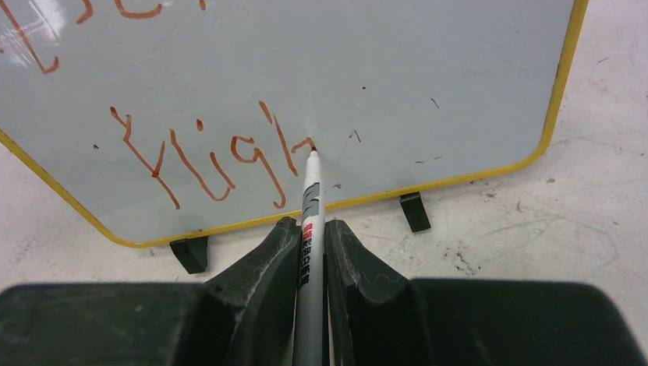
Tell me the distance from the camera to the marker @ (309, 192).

Maybe 15.4 cm.

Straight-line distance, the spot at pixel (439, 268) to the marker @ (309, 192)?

Approximately 11.5 cm.

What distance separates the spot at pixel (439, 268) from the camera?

It's about 21.9 cm away.

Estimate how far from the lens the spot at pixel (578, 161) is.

Close to 23.0 cm.

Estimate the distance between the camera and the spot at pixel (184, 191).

21.5 cm or so.

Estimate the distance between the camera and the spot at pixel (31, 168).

19.4 cm or so.

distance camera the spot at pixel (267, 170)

It's about 20.7 cm away.

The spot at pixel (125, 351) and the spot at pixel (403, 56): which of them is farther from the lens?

The spot at pixel (403, 56).

